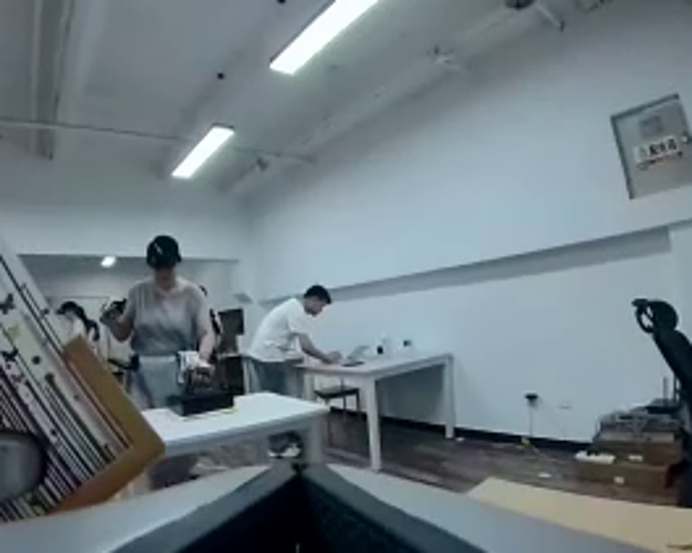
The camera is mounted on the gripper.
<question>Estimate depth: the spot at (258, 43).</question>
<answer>roughly 2750 mm</answer>
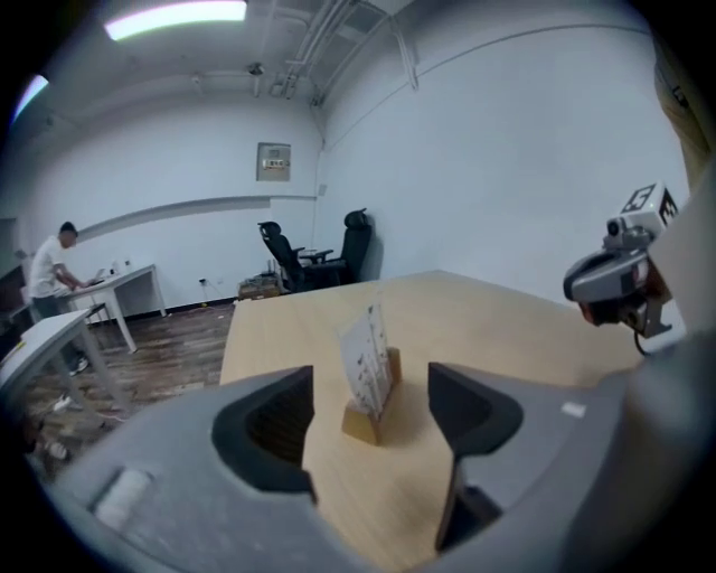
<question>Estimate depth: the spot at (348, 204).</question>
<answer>roughly 1645 mm</answer>
